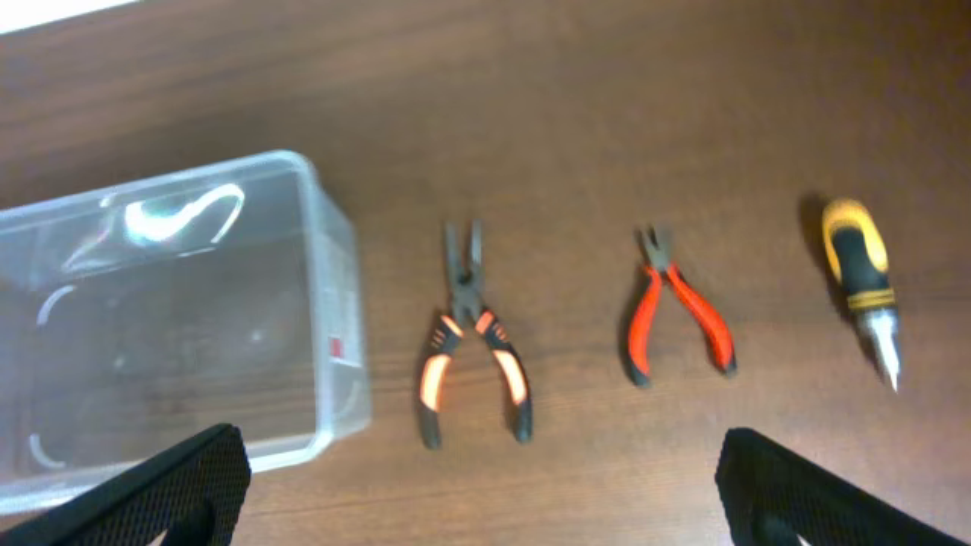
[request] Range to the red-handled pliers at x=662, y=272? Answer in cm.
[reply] Close to 34.8 centimeters.
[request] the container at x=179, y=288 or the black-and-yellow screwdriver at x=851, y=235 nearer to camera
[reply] The black-and-yellow screwdriver is in front.
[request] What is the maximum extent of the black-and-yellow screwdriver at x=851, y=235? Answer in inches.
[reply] Around 4.7 inches, longest side.
